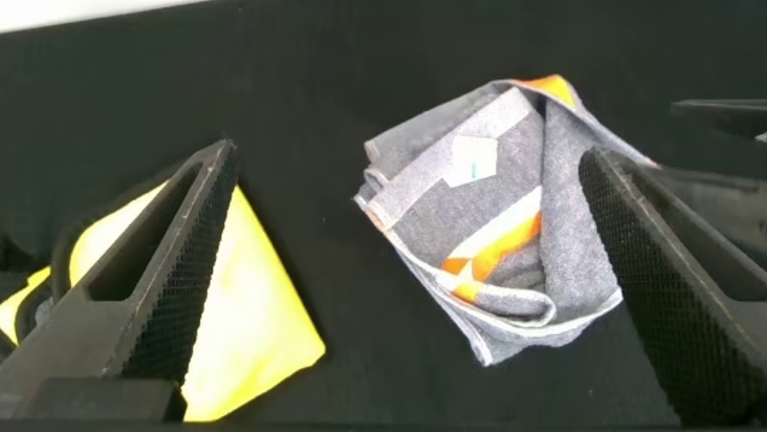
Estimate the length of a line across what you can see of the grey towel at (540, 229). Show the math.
True span ≈ 19.8 cm
Endpoints: (443, 104), (604, 312)
Apparent span = √((604 - 443)² + (312 - 104)²) = 263 px
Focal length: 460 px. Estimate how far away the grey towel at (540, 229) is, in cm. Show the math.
Distance from the camera = focal length · true span / apparent span = 460 · 19.8 / 263 = 34.6 cm
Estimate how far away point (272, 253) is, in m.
0.30
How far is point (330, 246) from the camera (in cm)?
34.5
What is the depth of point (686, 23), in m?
0.47
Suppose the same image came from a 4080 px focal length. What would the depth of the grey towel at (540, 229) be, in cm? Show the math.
Distance from the camera = focal length · true span / apparent span = 4080 · 19.8 / 263 = 307.2 cm
